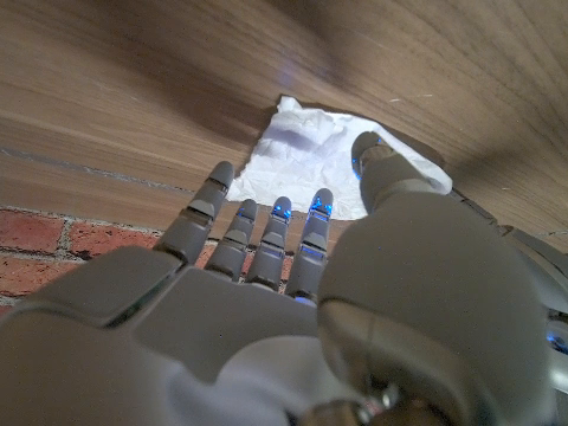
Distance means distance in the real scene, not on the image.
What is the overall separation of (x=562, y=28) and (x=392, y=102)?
0.072 meters

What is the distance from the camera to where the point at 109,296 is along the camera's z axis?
58 mm

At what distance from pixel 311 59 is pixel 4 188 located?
44.5 centimetres

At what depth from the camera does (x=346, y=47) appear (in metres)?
0.129

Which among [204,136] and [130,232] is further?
[130,232]

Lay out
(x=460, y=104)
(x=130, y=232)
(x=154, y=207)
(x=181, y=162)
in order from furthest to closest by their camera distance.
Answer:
(x=130, y=232)
(x=154, y=207)
(x=181, y=162)
(x=460, y=104)

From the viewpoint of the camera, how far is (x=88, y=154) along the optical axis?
0.809 ft

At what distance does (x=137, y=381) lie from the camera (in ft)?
0.154

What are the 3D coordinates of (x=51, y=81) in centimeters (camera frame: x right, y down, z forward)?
(-14.0, -7.4, 16.2)

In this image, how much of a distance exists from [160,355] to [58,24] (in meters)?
0.155

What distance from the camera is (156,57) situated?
0.462 feet

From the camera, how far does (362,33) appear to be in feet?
0.402

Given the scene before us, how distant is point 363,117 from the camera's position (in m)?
0.177

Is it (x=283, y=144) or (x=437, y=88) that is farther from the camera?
(x=283, y=144)

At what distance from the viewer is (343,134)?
0.191 meters

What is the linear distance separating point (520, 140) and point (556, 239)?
402mm

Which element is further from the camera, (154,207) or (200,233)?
(154,207)

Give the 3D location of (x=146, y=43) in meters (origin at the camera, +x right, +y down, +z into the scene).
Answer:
(-0.068, -0.078, 0.133)

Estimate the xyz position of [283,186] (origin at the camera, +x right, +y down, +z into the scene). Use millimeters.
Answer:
(0, -24, 260)

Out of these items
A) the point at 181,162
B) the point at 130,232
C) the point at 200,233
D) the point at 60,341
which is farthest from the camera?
the point at 130,232

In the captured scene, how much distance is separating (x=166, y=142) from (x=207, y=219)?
0.136 meters

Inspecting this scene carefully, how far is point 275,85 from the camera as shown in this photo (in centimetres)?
15.5

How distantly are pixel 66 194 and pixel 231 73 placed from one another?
1.134 feet
